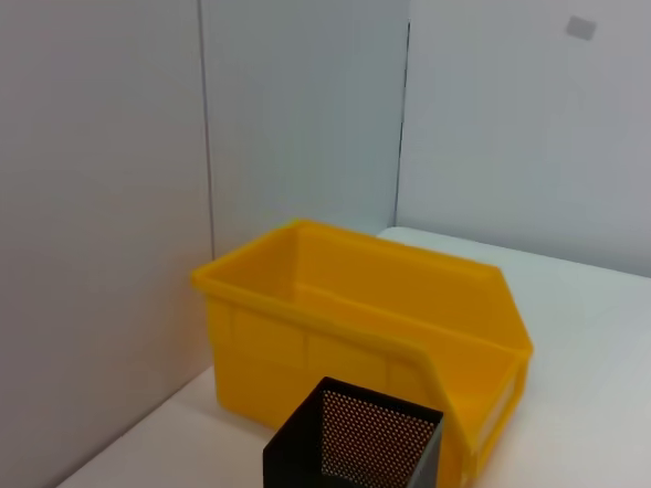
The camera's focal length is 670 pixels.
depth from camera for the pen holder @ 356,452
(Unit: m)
0.385 m
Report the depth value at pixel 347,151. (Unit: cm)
73.8 cm
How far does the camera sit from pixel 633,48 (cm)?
73.1 cm
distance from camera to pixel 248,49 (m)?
0.539 m
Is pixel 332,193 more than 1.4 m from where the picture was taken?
no
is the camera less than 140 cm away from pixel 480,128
yes
